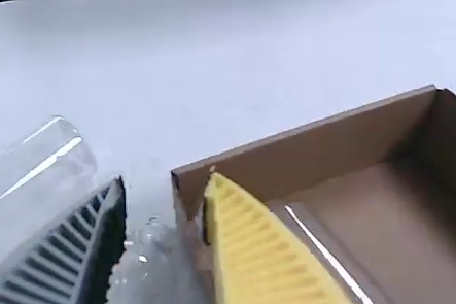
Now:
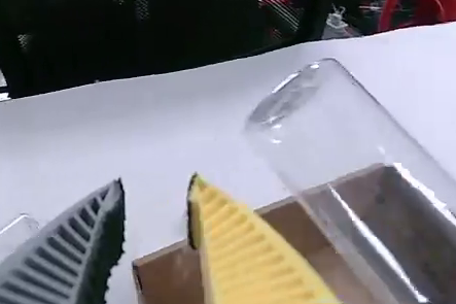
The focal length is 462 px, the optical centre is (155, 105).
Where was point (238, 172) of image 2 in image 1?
[265, 86]
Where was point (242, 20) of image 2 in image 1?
out of view
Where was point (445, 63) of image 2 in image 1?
out of view
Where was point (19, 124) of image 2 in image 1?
[40, 25]
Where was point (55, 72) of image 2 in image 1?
out of view
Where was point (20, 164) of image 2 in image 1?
[43, 67]
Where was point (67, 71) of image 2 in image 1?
out of view
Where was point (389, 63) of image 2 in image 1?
out of view
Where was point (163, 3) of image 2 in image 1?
out of view
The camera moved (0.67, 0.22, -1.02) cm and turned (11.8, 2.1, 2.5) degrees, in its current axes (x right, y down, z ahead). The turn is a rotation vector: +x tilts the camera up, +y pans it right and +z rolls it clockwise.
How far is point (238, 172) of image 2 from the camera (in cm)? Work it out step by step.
Match in image 1: (265, 86)
Lens distortion: small
Without the rotation = (265, 86) rotated by (-11.8, -2.1, -2.5) degrees = (250, 177)
Disparity in x = 250 - 238 = 12 px
Pixels from centre = 250 - 155 = 95 px
Depth = (focal length * move right - pixels from centre * move ahead) / disparity = (462 * 0.67 - 95 * (-1.02)) / 12 = (309.54 - (-96.9)) / 12 = 406.44 / 12 = 33.9 cm
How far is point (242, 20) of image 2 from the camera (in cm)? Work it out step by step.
Match in image 1: out of view, so can't triangulate
Estimated depth ~ 59.4 cm
